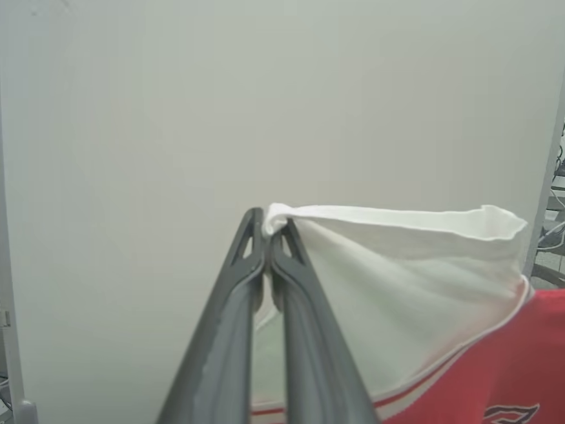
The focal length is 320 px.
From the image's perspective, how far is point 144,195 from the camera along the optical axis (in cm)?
59.2

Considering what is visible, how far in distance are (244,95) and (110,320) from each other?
0.537 meters

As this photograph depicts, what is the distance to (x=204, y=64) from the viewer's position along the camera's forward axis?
0.555 metres

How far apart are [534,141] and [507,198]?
14.3 cm

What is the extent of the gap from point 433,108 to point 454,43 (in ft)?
0.444

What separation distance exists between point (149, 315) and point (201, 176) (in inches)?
12.49

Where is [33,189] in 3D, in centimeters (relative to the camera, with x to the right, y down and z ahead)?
(-46.9, -4.2, 54.6)

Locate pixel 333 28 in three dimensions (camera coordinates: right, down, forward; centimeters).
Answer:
(9.7, -35.0, 58.9)

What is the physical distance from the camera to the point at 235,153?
0.608 metres

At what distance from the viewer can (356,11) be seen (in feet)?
1.939

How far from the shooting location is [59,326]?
61.9 centimetres

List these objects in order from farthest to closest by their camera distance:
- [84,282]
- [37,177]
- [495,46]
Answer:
1. [495,46]
2. [84,282]
3. [37,177]

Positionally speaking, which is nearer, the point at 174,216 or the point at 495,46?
the point at 174,216

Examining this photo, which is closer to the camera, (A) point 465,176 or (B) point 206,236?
(B) point 206,236

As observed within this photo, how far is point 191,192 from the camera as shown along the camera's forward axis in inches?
24.00

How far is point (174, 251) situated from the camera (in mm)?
631

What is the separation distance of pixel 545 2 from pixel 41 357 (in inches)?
51.68

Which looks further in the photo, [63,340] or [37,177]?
[63,340]

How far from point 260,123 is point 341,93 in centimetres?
17.3

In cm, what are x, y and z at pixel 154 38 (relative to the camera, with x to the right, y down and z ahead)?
(-22.7, -30.9, 52.5)

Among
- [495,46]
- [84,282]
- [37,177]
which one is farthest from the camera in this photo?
[495,46]

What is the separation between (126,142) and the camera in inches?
22.06

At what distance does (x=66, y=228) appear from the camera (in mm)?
576
